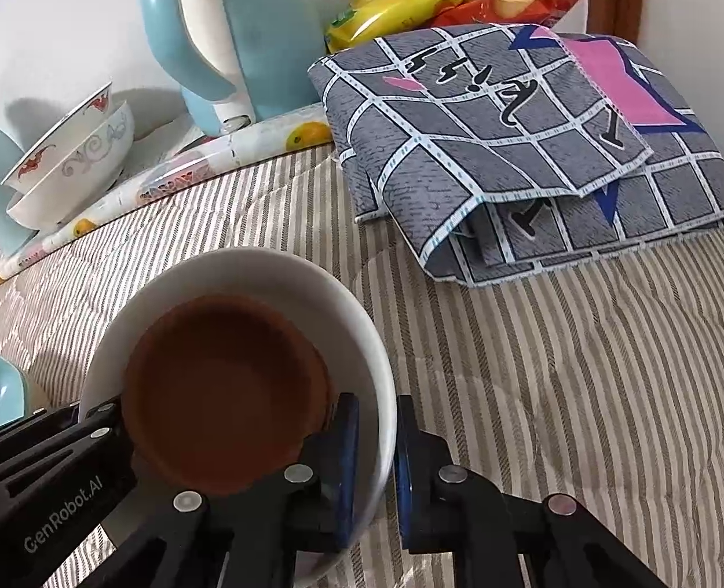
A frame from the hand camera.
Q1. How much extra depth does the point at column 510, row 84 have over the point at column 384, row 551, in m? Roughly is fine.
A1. 0.07 m, approximately.

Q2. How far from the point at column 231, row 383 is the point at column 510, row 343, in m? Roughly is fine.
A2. roughly 0.12 m

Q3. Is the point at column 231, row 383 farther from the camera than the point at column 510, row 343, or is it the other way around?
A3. the point at column 510, row 343

